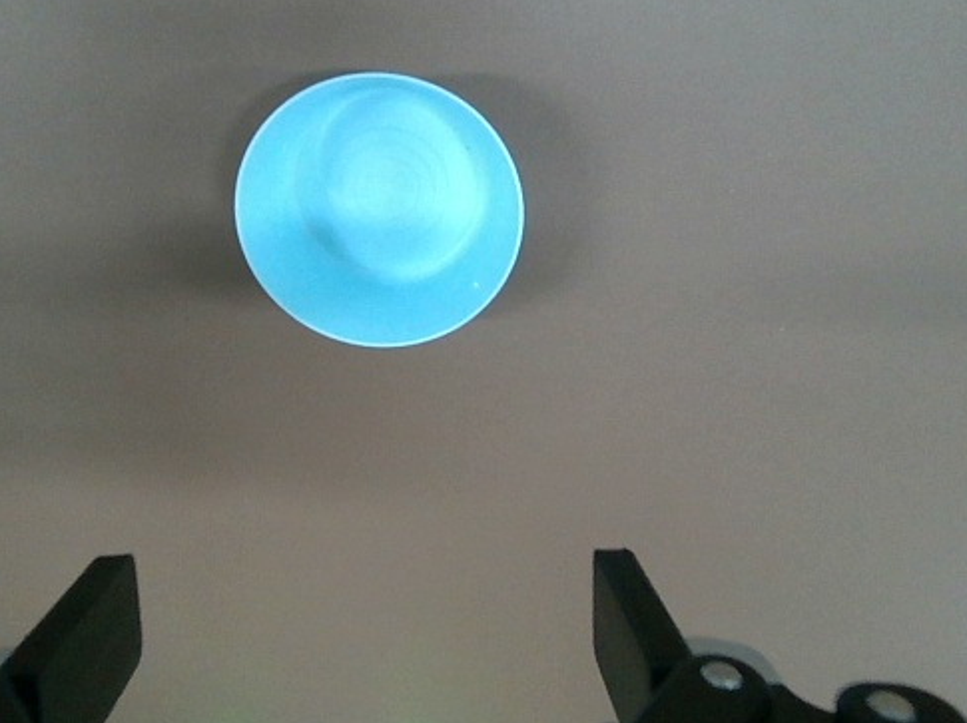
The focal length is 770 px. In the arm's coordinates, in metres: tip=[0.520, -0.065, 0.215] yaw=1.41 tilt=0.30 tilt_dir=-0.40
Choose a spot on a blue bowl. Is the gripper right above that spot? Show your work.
Blue bowl: at (379, 208)
Spot straight below the gripper: (422, 227)
Error right in the picture ~ -0.020 m
Error up in the picture ~ 0.010 m
Picture right, in the arm's axes = (cos(yaw), sin(yaw)) = (cos(1.41), sin(1.41)) = (0.160, 0.987)
Picture up, in the arm's axes = (-sin(yaw), cos(yaw)) = (-0.987, 0.160)
Move = error right * picture right + error up * picture up = -0.020 * (0.160, 0.987) + 0.010 * (-0.987, 0.160) = (-0.013, -0.018) m
New position = tip + move = (0.520, -0.065) + (-0.013, -0.018) = (0.507, -0.083) m
Distance to move = sqrt((-0.013)**2 + (-0.018)**2) = 0.022 m
Lined up (within 0.02 m)? 0.022 >= 0.02, so no
